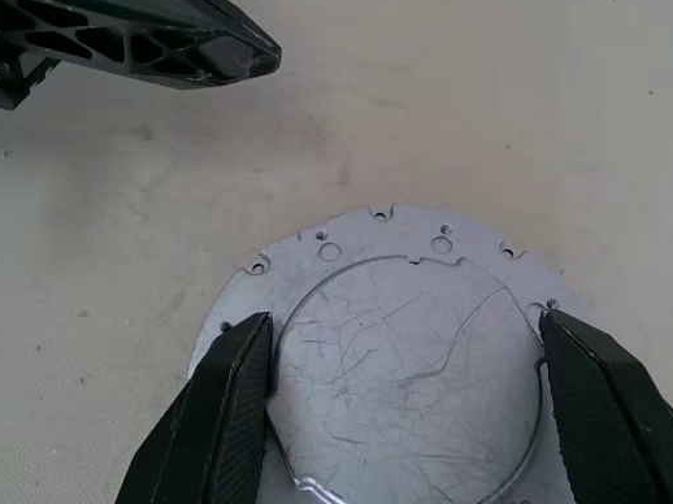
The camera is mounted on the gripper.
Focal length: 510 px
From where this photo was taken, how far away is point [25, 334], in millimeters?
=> 142 millimeters
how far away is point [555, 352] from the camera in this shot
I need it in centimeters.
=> 9.5 centimeters
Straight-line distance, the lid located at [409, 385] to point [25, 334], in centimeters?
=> 10.9 centimeters
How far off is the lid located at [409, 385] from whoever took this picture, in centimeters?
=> 9.9 centimeters
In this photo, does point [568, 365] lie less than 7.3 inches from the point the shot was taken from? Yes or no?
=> yes
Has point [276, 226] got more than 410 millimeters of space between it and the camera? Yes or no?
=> no
